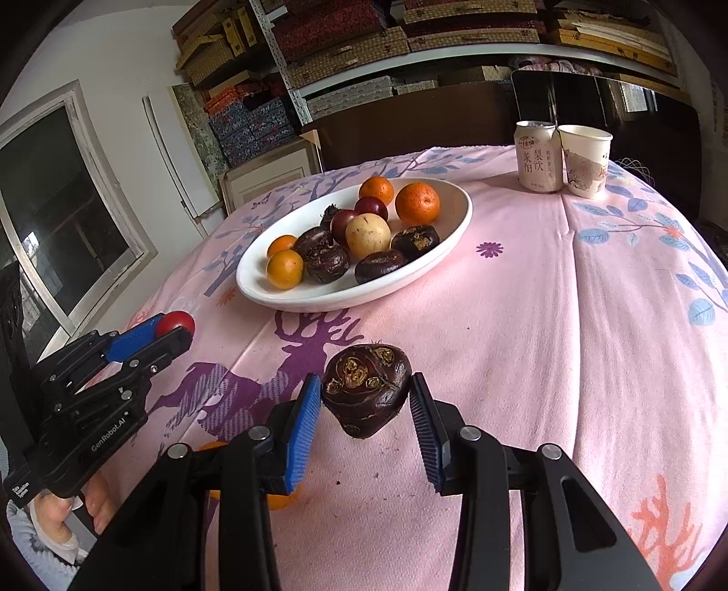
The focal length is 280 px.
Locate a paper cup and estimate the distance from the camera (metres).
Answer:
(584, 160), 0.212 metres

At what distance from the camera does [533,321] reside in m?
0.16

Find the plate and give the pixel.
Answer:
[449, 227]

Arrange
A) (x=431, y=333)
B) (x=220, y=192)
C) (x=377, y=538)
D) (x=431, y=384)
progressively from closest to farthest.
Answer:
(x=377, y=538)
(x=431, y=384)
(x=431, y=333)
(x=220, y=192)

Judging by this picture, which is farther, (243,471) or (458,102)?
(458,102)

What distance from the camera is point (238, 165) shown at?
1.26 metres

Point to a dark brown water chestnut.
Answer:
[366, 393]

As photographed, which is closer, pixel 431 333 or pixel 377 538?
pixel 377 538

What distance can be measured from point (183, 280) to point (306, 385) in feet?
1.40

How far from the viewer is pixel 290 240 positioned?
284 millimetres

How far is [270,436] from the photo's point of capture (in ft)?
0.25

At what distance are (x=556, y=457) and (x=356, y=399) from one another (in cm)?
7.9

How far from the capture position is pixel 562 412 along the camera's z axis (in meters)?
0.11

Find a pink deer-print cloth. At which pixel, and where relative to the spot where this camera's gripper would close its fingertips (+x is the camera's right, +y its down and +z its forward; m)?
[546, 318], offset (0.120, -0.031, 0.031)

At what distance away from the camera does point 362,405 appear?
110 millimetres

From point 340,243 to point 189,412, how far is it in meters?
0.22

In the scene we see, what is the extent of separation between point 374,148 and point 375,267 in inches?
41.82

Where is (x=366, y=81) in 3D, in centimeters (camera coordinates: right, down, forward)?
(0.4, -96.9, 89.7)

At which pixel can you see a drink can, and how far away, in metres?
(538, 155), 0.252 metres

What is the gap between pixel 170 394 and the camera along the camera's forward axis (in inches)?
8.75

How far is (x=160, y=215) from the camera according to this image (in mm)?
1071

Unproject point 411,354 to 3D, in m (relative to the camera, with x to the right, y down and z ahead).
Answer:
(0.030, 0.029, 0.181)
